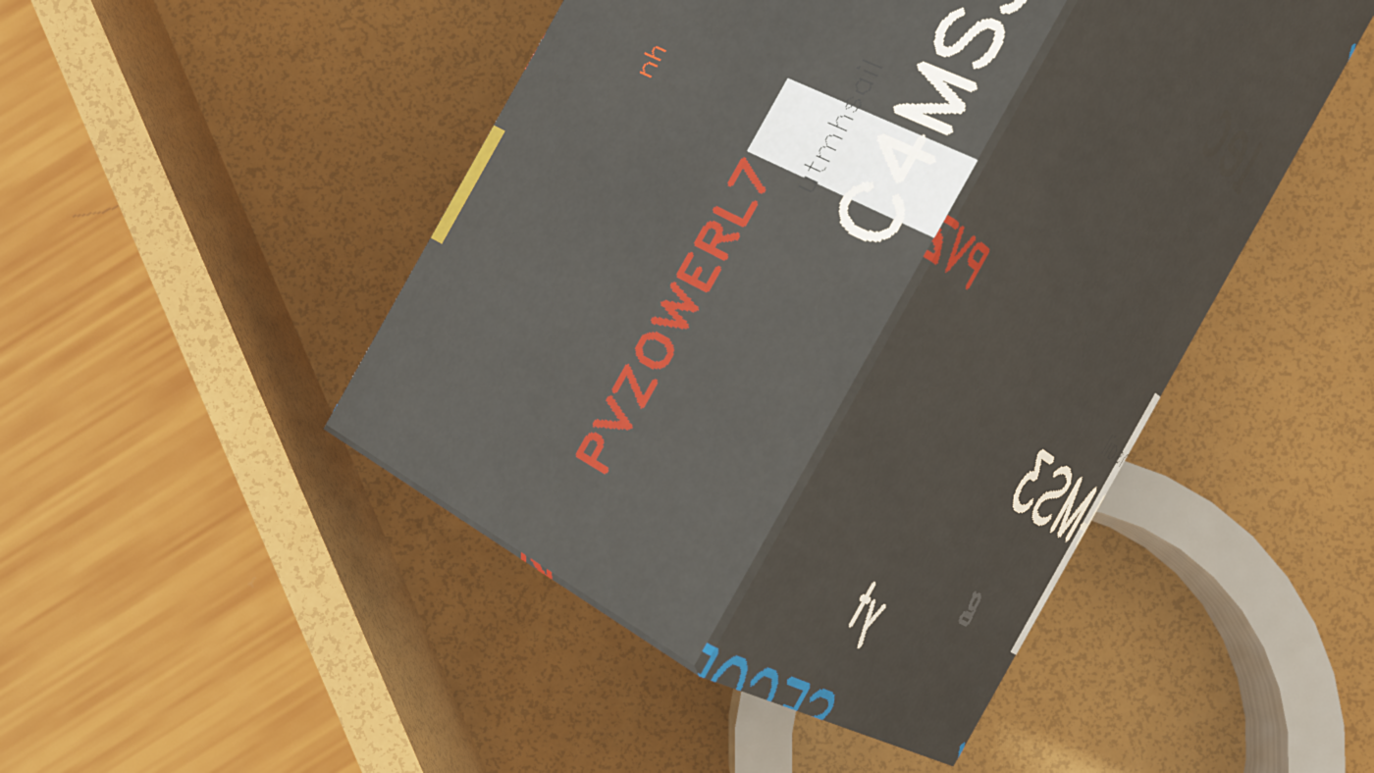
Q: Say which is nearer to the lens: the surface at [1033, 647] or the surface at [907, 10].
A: surface at [907, 10]
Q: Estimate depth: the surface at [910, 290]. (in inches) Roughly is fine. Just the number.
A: 10
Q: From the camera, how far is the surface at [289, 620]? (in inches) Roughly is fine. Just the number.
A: 14
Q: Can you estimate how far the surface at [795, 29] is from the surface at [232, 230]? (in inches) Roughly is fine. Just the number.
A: 4
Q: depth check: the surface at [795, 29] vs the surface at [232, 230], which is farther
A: surface at [232, 230]
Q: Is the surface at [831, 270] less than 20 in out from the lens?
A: yep
